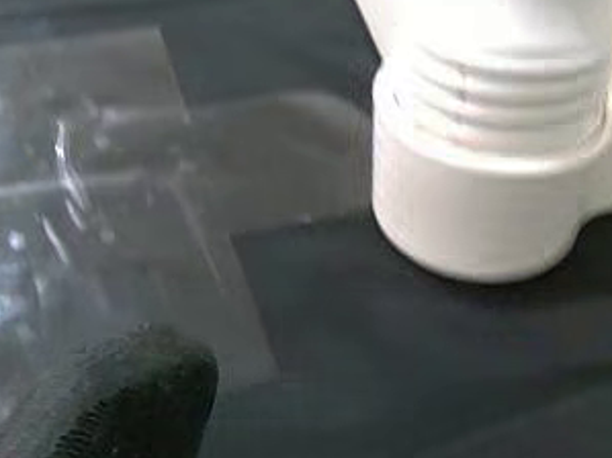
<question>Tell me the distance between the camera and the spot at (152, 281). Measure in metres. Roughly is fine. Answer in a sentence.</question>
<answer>In camera coordinates, the spot at (152, 281) has a depth of 0.20 m.</answer>
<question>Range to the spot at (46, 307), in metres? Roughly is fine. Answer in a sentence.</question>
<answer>Seen from the camera, the spot at (46, 307) lies at a depth of 0.19 m.</answer>
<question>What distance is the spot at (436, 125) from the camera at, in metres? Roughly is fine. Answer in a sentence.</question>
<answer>From the lens, the spot at (436, 125) is about 0.18 m away.</answer>
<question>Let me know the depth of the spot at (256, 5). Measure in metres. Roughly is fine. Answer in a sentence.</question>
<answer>In this image, the depth of the spot at (256, 5) is roughly 0.30 m.</answer>
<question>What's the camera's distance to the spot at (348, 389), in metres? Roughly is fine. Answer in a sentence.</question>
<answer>In camera coordinates, the spot at (348, 389) has a depth of 0.18 m.</answer>
